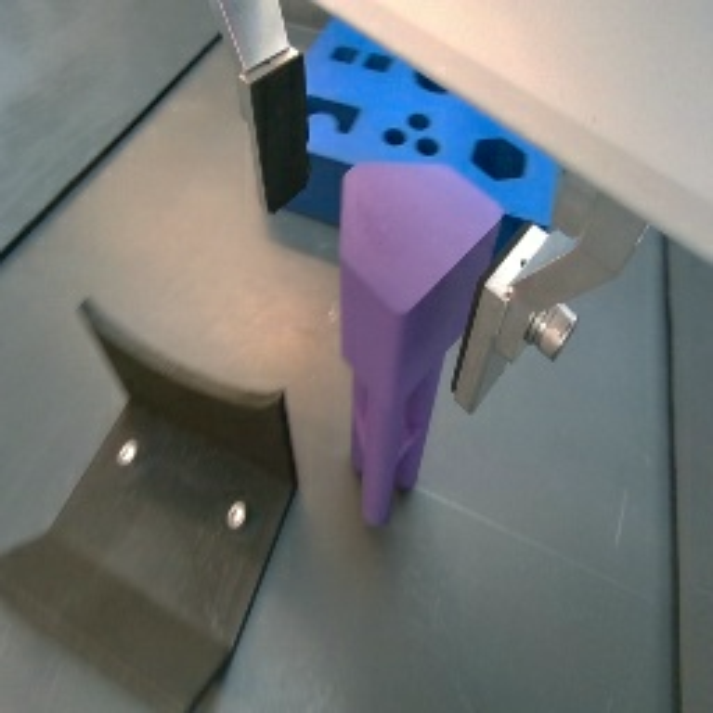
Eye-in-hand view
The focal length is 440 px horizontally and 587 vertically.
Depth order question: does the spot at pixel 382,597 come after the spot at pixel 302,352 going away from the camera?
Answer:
No
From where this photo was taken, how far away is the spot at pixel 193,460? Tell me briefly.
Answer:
Around 26.2 cm.
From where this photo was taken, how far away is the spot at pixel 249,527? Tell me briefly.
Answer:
It's about 24.4 cm away.
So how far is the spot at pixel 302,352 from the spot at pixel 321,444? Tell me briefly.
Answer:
The distance is about 5.7 cm.
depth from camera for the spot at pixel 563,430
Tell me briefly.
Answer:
The spot at pixel 563,430 sits about 27.9 cm away.
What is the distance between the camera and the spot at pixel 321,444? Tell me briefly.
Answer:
Roughly 27.5 cm.
